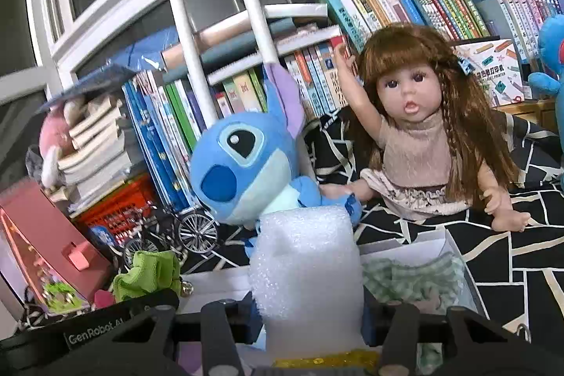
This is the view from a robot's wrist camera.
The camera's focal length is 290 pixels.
Moving the white foam block at (305,266) over to the green checked cloth at (390,281) requires a horizontal shift in the frame to the right.
versus the white foam block at (305,266), the green checked cloth at (390,281) in camera depth: farther
